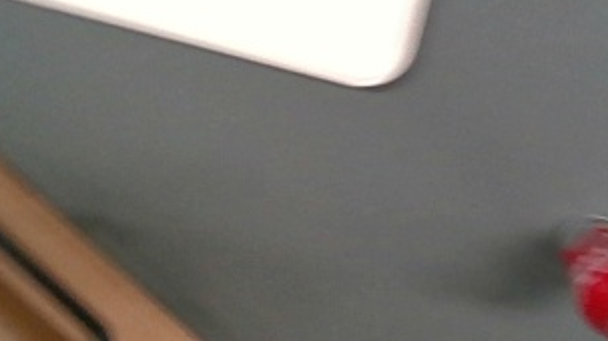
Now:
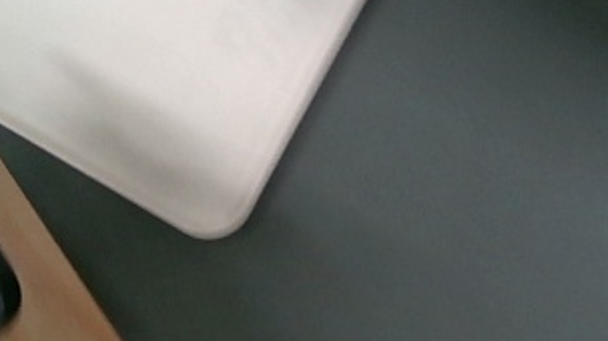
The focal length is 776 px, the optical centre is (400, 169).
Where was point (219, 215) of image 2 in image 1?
[380, 60]
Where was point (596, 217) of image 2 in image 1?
out of view
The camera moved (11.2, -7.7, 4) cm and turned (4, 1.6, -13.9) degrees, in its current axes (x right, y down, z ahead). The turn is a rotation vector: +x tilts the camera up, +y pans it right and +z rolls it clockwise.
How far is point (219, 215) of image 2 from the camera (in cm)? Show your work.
Same point in image 1: (380, 60)
Lens distortion: small
Corrected for the turn = (380, 60) rotated by (-4, -1.6, 13.9) degrees = (379, 110)
Shift in x = 379 - 219 = 160 px
Pixels from centre = 379 - 400 = -21 px
Depth = (focal length * move right - pixels from centre * move ahead) / shift = (776 * 11.2 - (-21) * 4) / 160 = (8691.2 - (-84)) / 160 = 8775.2 / 160 = 54.8 cm
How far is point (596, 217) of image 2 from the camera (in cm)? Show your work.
Same point in image 1: out of view, so can't triangulate
Estimated depth ~ 53.1 cm
